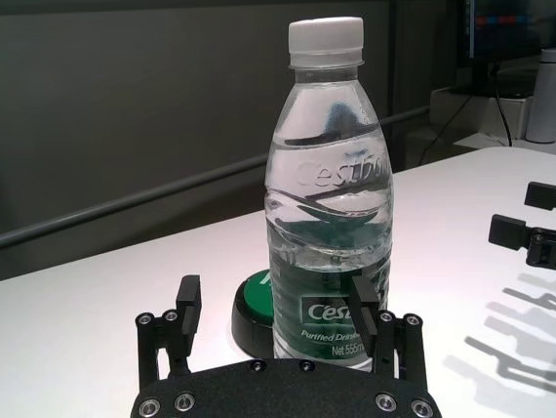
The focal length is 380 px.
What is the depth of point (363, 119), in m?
0.177
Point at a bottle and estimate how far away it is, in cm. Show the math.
Pixel: (329, 204)
Endpoints: (265, 194), (392, 194)
Size in pixels = 392 - 265 = 127 px
Physical size ≈ 6.2 cm
Distance from the camera = focal length · physical size / size in pixels = 380 · 6.2 / 127 = 18.6 cm
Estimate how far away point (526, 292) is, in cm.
32.2
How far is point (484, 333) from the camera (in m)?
0.285
